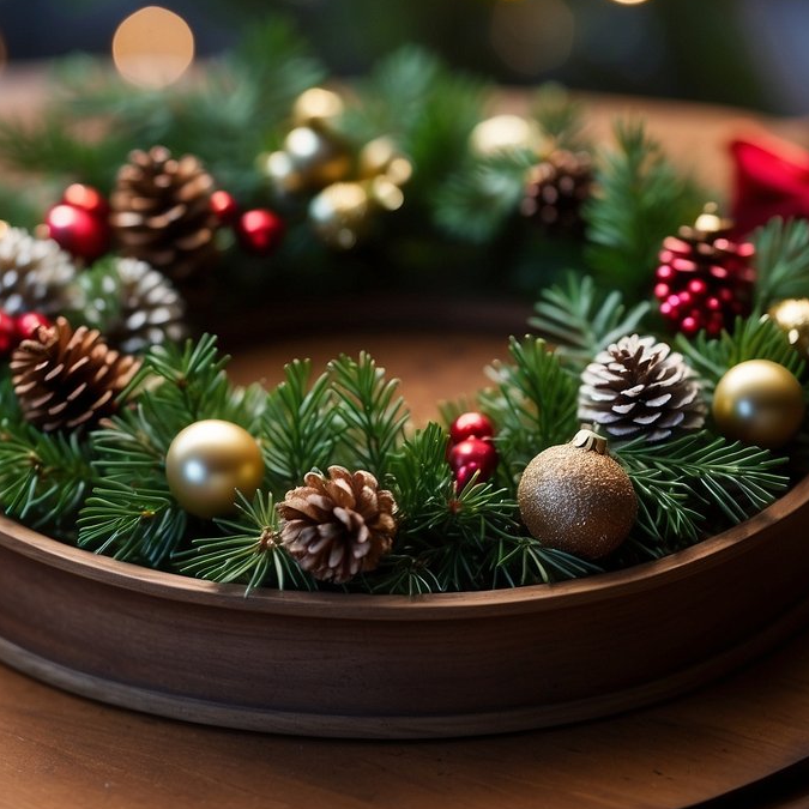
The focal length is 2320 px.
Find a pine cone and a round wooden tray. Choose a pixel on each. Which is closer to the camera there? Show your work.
Pine cone: at (167, 212), depth ≈ 98.3 cm
Round wooden tray: at (358, 633), depth ≈ 78.4 cm
Comparison: 78.4 < 98.3
Closer to the camera: round wooden tray
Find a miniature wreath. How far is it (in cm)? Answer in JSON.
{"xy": [338, 438], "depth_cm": 83.5}
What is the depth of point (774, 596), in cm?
84.4
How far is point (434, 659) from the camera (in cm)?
78.8
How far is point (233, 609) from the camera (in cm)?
78.8
